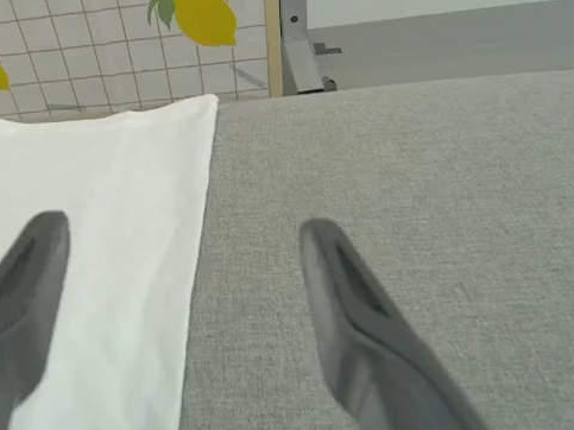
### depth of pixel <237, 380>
0.198 meters

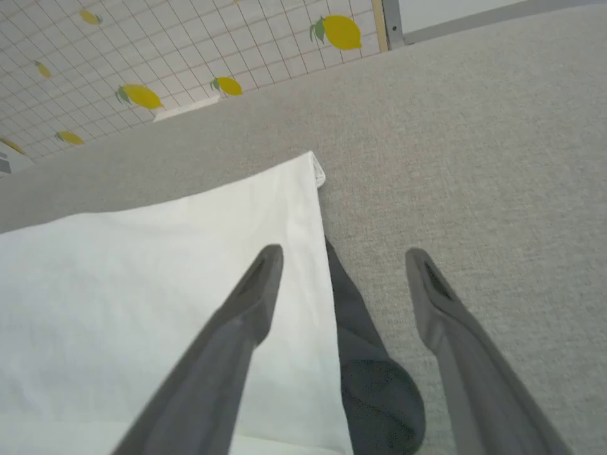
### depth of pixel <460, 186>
0.183 meters

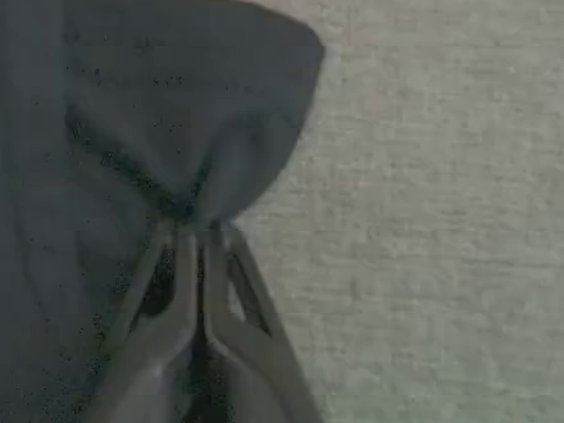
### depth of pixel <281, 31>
0.117 meters

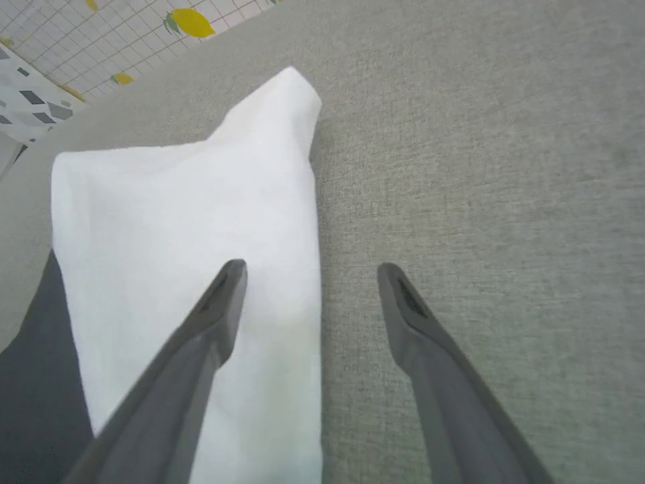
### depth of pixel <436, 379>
0.070 meters

